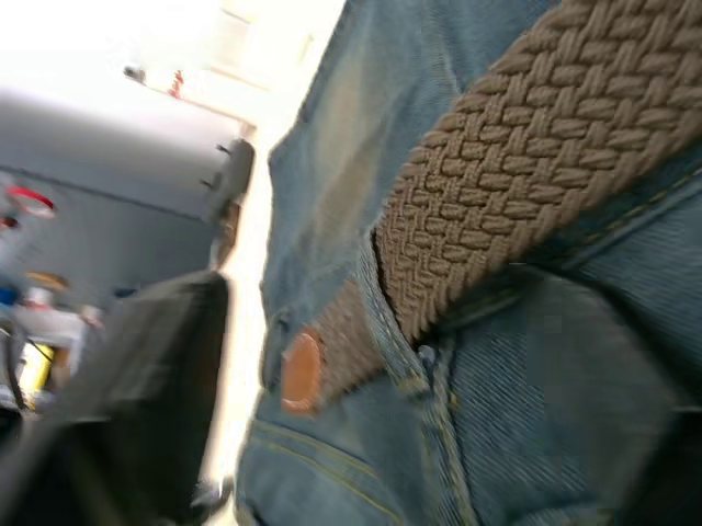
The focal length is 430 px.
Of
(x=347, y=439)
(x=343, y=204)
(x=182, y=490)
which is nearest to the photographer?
(x=182, y=490)

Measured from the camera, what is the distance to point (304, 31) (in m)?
0.518

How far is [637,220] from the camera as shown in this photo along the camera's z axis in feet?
0.250

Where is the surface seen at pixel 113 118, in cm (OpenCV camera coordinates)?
(-44.9, -26.4, 81.0)

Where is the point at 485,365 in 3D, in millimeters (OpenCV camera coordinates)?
(33, 26, 105)

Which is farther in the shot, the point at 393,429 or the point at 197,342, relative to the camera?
the point at 393,429

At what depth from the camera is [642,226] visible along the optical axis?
76 millimetres

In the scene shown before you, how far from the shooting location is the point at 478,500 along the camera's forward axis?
10.6 cm

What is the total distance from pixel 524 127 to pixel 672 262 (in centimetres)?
3.6

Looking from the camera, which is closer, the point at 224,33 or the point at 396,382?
the point at 396,382

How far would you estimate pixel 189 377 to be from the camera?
0.065 meters

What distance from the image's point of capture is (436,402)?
11.2 cm

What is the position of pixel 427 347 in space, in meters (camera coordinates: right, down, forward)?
(0.021, 0.024, 0.117)

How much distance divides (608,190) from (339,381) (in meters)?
0.105

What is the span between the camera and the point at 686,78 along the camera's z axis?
0.066 metres

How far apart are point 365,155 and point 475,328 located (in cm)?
16.0

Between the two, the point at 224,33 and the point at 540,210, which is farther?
the point at 224,33

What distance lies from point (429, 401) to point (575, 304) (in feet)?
0.149

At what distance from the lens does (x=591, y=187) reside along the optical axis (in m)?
0.076

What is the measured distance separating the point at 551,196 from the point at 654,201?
1.7 centimetres

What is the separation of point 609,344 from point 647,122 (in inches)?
1.49

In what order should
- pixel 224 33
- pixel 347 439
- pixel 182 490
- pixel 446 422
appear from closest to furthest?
pixel 182 490 < pixel 446 422 < pixel 347 439 < pixel 224 33

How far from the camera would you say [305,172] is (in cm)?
37.7
